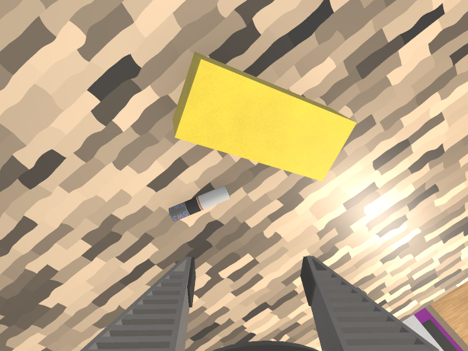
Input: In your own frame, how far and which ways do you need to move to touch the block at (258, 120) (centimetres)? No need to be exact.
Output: 1 centimetre to the right / 5 centimetres up / 6 centimetres forward
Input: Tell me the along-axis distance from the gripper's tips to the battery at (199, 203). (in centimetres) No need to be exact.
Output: 7 centimetres
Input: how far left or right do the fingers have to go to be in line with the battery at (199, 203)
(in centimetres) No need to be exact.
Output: 3 centimetres to the left
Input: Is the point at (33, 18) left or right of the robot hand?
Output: left
